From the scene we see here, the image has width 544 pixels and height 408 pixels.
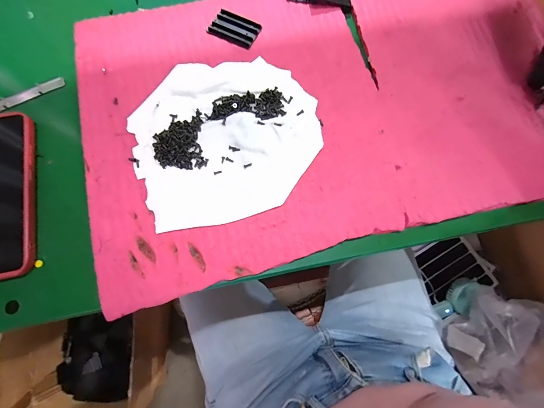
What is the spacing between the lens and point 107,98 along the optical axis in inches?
11.60

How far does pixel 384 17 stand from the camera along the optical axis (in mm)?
342

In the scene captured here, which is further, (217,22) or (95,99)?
(217,22)

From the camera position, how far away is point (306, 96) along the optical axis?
0.303 meters

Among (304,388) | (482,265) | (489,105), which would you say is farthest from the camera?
(482,265)

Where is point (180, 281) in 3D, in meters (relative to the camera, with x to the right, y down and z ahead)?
(-0.083, 0.071, 0.255)

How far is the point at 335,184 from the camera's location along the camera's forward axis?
0.281m

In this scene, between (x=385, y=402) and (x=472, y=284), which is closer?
(x=385, y=402)

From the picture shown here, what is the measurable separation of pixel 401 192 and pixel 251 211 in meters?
0.151

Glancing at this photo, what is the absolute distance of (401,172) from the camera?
0.287 metres

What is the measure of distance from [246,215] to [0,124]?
27.6 centimetres

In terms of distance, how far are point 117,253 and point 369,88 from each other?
0.311 metres

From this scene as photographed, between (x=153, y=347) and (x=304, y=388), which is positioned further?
(x=153, y=347)

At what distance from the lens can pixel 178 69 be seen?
0.300m

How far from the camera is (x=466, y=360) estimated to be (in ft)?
2.180

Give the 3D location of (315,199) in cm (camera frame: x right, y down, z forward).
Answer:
(4.2, -0.4, 27.6)

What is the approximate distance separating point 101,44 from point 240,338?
1.476 ft

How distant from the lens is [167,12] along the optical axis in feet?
1.086

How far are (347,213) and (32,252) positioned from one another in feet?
0.972

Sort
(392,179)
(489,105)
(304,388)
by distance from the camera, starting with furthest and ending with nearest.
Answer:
(304,388)
(489,105)
(392,179)

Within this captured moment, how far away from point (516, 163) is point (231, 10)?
14.02 inches

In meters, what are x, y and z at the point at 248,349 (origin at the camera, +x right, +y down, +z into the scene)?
(-0.039, 0.234, 0.452)

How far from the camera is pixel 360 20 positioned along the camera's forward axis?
0.337 metres
